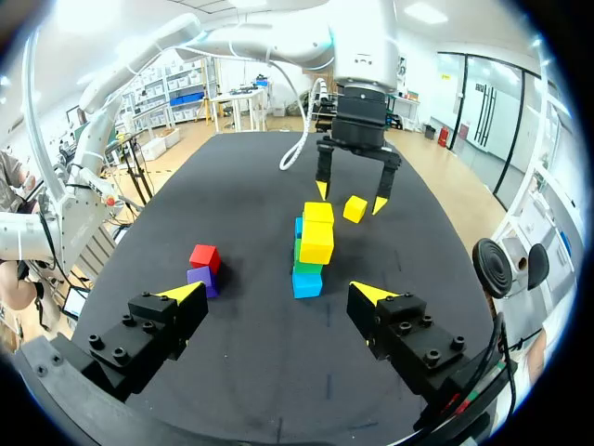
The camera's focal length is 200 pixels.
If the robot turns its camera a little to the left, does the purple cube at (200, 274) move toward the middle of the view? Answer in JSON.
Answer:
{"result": "yes"}
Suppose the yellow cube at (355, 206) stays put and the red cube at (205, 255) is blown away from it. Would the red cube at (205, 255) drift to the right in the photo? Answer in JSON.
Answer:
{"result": "no"}
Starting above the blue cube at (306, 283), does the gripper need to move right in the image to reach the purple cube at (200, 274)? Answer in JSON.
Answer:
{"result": "no"}
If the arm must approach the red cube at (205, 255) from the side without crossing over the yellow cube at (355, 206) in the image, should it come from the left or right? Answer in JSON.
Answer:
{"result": "left"}
